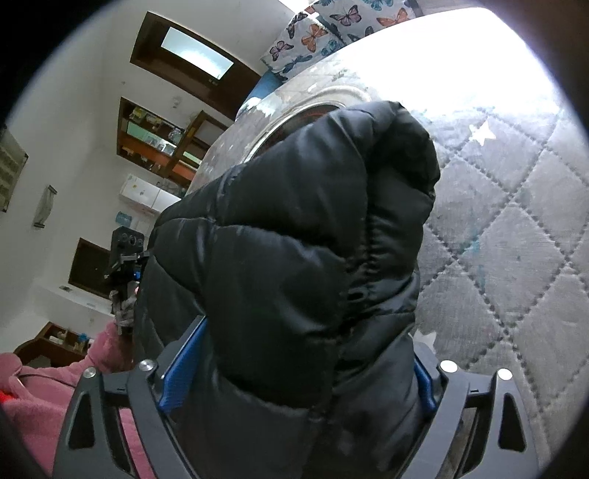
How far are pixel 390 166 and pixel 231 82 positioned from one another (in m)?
3.070

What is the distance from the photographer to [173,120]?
2685mm

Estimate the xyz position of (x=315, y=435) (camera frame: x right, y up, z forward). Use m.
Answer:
(0.008, -0.071, 0.067)

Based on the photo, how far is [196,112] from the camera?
262.0 centimetres

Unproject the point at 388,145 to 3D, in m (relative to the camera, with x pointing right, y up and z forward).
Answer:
(0.037, 0.043, 0.076)

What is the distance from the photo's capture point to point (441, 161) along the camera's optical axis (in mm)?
136

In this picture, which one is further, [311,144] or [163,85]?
[163,85]

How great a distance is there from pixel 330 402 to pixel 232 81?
10.203 ft

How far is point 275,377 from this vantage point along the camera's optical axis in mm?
74

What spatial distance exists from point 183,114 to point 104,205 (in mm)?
2751

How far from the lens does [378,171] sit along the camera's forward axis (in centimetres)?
8.0

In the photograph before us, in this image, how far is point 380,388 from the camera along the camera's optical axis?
0.215ft

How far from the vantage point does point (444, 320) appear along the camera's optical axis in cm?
10.6

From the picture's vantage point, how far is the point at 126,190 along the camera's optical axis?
3.526m

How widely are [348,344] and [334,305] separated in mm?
16

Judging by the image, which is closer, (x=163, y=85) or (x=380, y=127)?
(x=380, y=127)

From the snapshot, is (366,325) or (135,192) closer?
(366,325)

